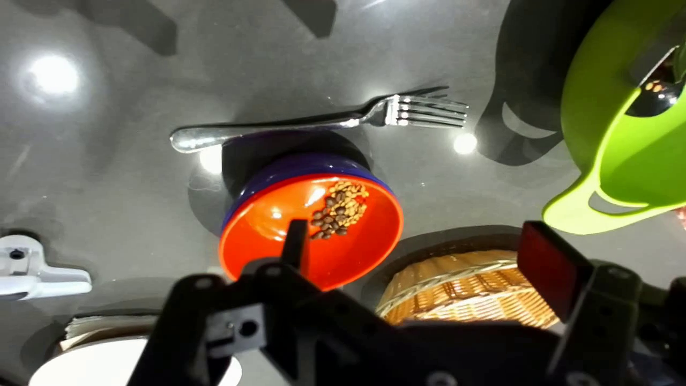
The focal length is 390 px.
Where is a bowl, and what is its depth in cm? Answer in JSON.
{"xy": [348, 249], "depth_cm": 34.4}
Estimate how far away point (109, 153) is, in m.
0.27
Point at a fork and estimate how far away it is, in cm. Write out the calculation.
Pixel: (300, 127)
Edges: (170, 135), (467, 107)
Apparent size = √((467 − 170)² + (135 − 107)²) = 298 px
True size ≈ 21.7 cm
Depth = focal length × true size ÷ apparent size = 390 × 21.7 ÷ 298 = 28.4 cm
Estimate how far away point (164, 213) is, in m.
0.31
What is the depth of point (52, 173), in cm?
26.4
